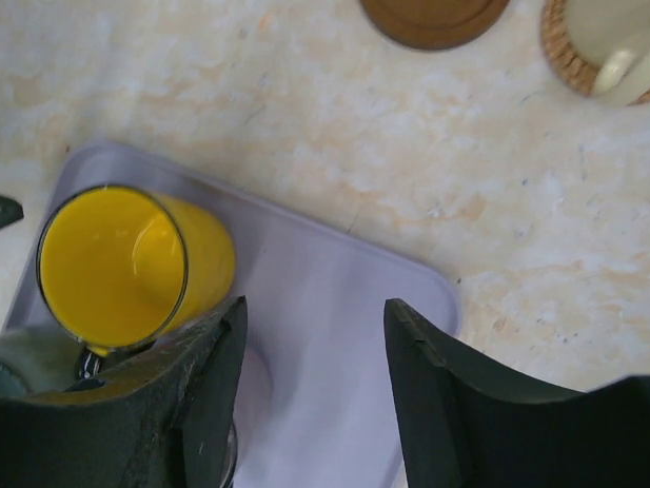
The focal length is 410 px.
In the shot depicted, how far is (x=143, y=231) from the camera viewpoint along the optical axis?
291mm

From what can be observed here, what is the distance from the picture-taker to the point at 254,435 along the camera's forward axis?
0.29 meters

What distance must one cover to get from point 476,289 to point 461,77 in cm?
14.5

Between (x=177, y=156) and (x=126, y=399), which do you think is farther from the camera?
(x=177, y=156)

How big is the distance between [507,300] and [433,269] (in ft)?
0.18

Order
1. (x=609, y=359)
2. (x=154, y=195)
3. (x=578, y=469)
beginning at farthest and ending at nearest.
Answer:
(x=609, y=359)
(x=154, y=195)
(x=578, y=469)

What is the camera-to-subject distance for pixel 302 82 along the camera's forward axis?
0.29m

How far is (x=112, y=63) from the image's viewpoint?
1.028 ft

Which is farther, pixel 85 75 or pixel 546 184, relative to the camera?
pixel 85 75

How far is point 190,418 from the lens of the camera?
84mm

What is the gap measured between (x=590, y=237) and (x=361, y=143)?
165mm

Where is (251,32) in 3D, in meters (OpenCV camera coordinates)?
(-0.054, -0.154, 0.300)

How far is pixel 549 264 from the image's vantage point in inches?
10.75

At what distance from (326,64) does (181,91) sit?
0.11 m

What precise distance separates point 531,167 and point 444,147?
2.34 inches

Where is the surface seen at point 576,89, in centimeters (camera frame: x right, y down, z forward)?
(16.6, -10.2, 26.9)

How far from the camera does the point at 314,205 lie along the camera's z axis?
0.962 feet

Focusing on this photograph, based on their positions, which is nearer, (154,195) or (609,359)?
(154,195)

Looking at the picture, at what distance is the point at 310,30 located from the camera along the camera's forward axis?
11.62 inches

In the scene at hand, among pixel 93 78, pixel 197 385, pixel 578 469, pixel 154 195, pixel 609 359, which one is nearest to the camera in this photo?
pixel 578 469

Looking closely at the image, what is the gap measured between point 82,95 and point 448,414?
351 millimetres

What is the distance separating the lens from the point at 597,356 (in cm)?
26.8

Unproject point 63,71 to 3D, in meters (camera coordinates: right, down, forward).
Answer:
(-0.203, -0.134, 0.318)
